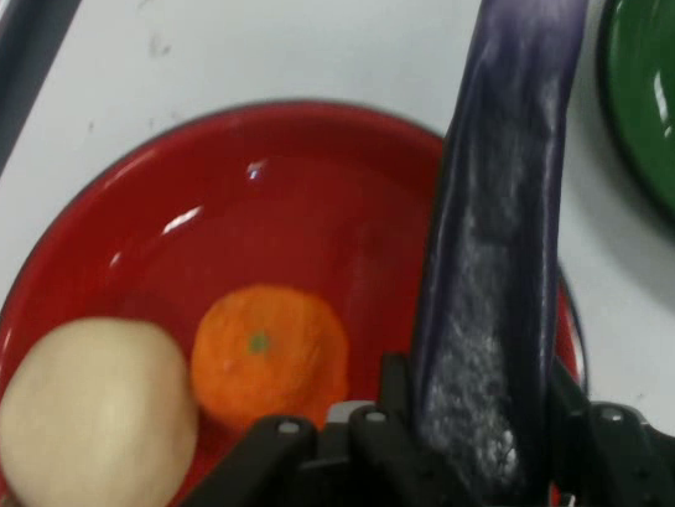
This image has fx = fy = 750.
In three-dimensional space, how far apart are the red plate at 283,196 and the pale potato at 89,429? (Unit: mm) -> Somewhere around 134 mm.
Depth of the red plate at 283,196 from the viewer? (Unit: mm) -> Close to 344 mm.
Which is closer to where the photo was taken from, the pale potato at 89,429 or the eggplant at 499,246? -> The eggplant, I think.
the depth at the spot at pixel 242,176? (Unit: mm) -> About 348 mm.
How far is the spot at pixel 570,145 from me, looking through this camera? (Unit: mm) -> 327 mm from the camera.
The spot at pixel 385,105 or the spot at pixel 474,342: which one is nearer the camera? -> The spot at pixel 474,342 is the nearer one.
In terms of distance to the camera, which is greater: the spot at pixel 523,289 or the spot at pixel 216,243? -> The spot at pixel 216,243.
